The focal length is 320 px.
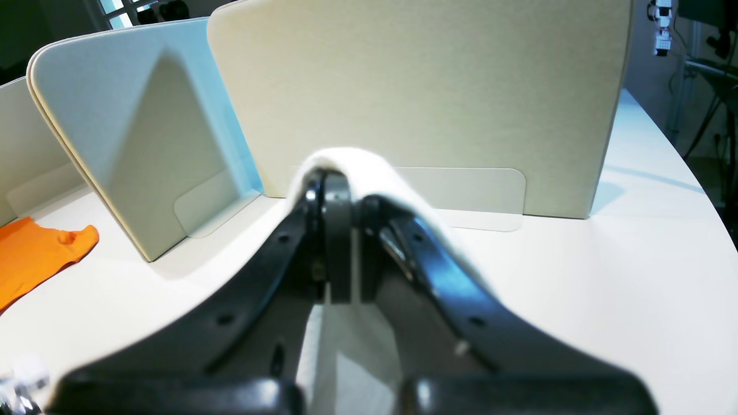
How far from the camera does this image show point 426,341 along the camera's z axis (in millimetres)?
68

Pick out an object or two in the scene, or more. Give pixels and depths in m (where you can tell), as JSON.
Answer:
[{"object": "t-shirt", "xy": [398, 178]}, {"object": "orange cloth", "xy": [35, 254], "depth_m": 0.771}]

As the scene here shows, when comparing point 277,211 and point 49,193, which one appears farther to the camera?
point 49,193

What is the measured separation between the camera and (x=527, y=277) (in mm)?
496

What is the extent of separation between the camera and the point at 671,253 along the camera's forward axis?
1.606 ft

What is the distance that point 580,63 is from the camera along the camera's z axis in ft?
1.415

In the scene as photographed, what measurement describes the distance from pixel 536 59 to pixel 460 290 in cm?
49.6

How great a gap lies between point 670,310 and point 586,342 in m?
0.130

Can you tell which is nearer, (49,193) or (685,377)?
(685,377)

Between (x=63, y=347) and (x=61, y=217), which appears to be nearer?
(x=63, y=347)

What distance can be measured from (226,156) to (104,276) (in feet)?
1.208

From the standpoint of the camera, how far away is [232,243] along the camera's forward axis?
697mm

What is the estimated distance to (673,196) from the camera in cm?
60.3

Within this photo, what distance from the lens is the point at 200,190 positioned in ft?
2.480

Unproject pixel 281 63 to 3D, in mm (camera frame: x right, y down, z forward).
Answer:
(-162, -271, 589)

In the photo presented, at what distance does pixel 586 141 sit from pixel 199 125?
0.777 metres

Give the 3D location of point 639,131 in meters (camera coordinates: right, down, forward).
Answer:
(0.738, -0.209, 0.852)

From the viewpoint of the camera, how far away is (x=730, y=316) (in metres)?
0.393
